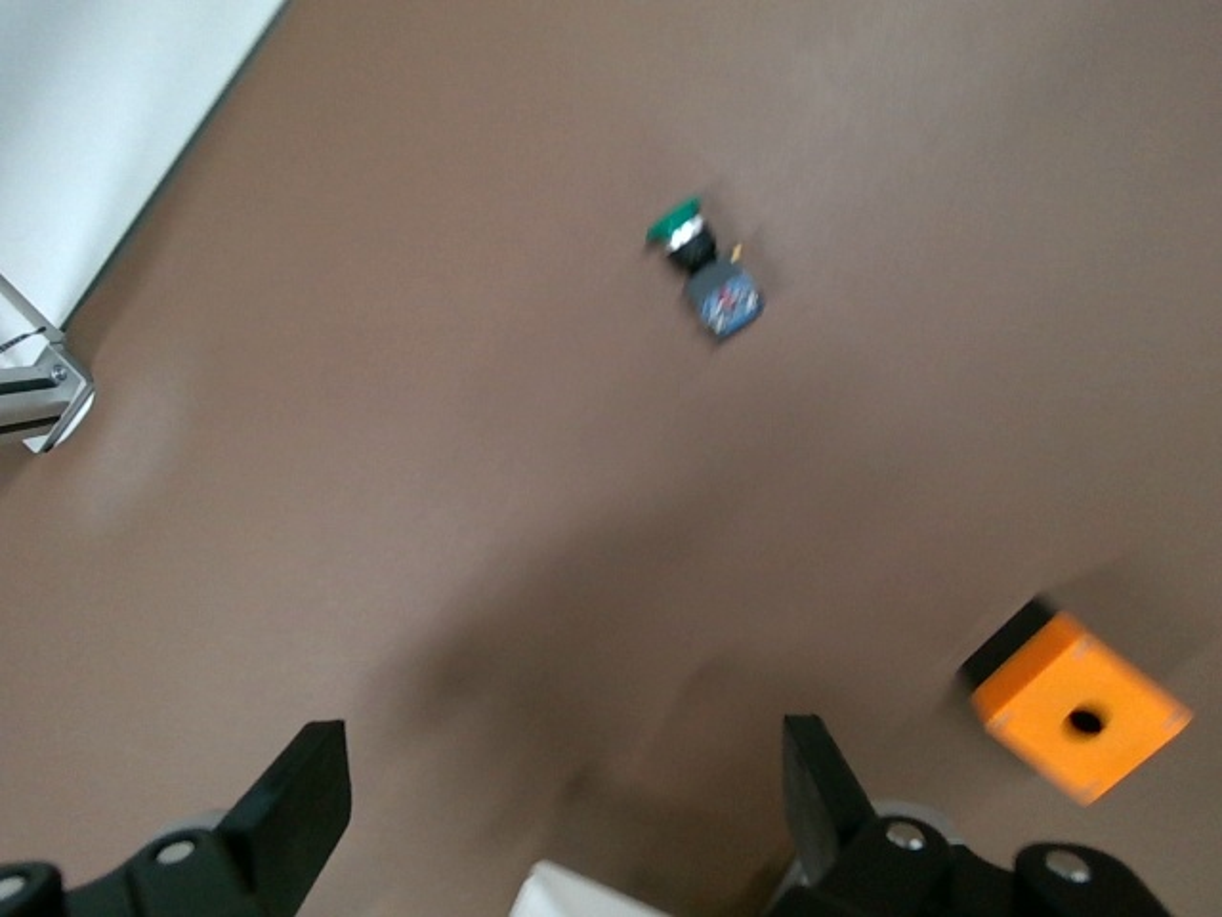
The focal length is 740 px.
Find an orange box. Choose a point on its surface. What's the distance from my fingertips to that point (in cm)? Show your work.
Where the fingertips would meet: at (566, 730), depth ≈ 16.4 cm
Orange box: at (1072, 707), depth ≈ 42.0 cm
Ahead = object depth − fingertip depth = 42.0 − 16.4 = 25.6 cm
Right of the fingertips ≈ 27.3 cm
Down from the fingertips ≈ 8.2 cm
Total distance = √(ahead² + right² + down²) = √(25.6² + 27.3² + 8.2²) = 38.3 cm
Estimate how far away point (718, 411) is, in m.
0.477
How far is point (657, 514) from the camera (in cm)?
50.0
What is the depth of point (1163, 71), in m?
0.394
